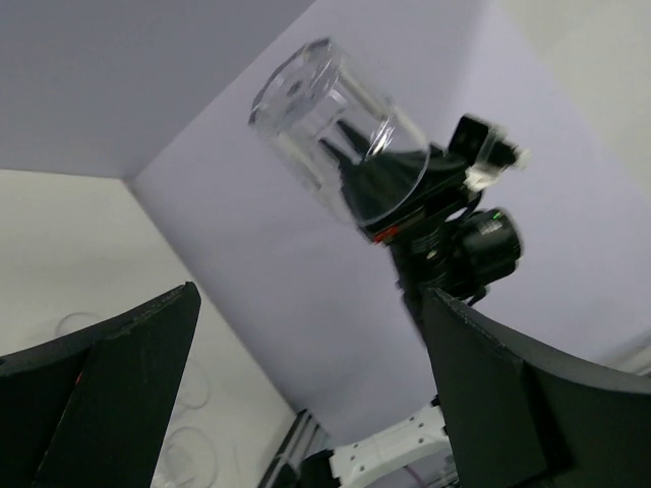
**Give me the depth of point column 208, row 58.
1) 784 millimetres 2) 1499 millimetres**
1

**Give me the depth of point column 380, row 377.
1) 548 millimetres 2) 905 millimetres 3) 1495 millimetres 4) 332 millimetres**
2

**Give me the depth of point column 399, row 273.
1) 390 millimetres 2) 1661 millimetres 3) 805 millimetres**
1

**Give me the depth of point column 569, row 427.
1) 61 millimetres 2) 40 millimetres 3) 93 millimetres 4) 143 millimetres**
1

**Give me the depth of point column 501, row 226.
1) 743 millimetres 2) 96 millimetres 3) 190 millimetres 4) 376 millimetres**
4

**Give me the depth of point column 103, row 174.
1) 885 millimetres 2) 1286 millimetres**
1

